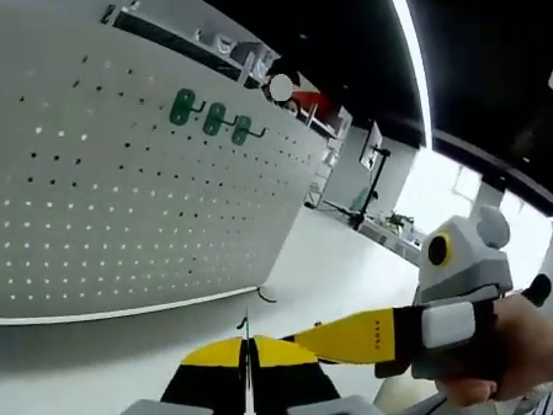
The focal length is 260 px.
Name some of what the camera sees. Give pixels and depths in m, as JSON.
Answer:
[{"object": "pegboard", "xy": [72, 179], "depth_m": 0.208}]

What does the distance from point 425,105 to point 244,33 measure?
2660 mm

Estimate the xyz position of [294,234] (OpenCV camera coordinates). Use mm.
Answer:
(84, 122, 1177)

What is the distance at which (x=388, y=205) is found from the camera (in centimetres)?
509.7

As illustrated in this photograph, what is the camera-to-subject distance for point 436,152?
4.860 meters

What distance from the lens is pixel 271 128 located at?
1.321 ft

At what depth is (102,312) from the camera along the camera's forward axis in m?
0.296

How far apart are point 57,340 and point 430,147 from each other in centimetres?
600.4

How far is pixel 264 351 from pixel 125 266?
29.0cm

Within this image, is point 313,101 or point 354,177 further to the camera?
point 354,177

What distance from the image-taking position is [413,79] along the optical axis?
3.112m

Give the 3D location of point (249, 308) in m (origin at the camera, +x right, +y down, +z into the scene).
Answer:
(-0.052, 0.207, 0.505)

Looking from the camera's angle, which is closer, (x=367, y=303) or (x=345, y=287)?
(x=367, y=303)

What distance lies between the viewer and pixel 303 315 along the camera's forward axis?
55.8cm

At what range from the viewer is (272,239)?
547mm

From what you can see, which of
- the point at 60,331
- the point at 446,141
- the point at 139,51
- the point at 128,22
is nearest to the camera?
the point at 139,51

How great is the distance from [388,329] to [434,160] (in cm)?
595.8

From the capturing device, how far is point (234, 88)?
31.7 cm
